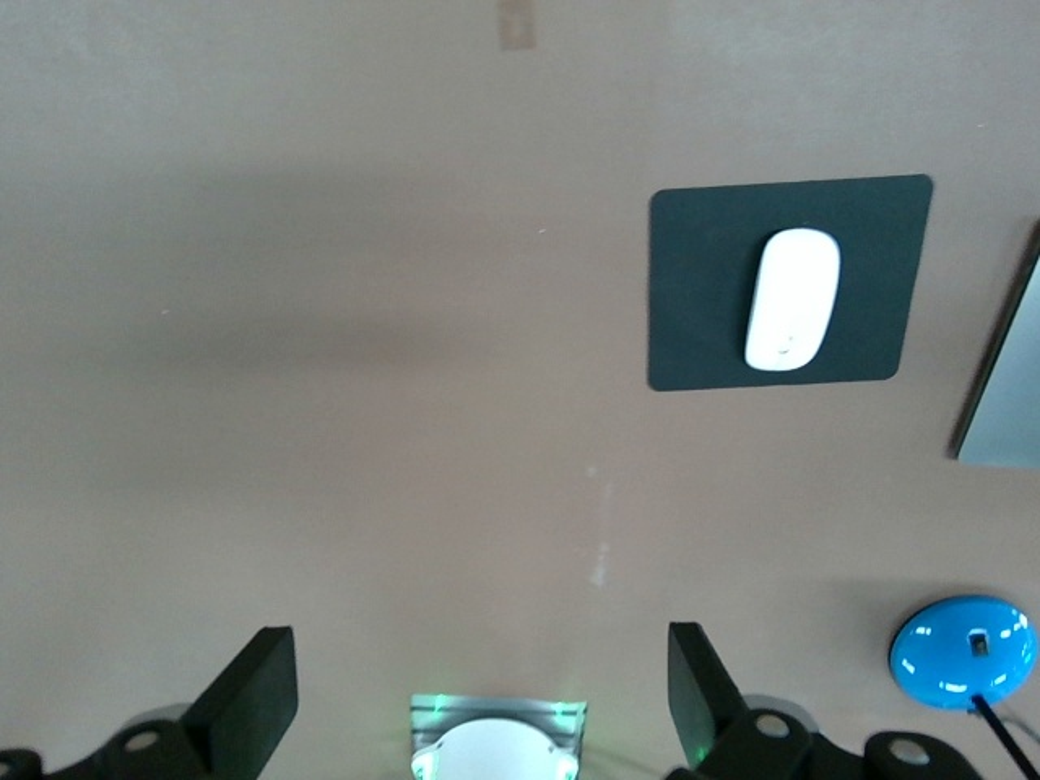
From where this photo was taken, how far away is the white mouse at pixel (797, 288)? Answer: 470 mm
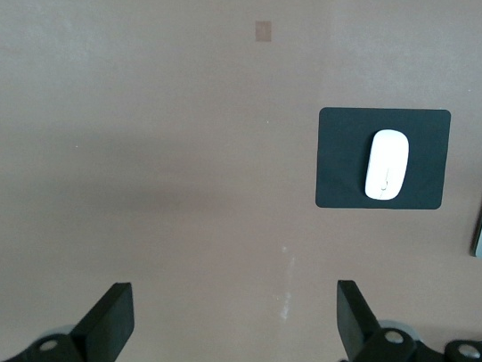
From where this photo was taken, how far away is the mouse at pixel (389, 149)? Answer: 532 mm
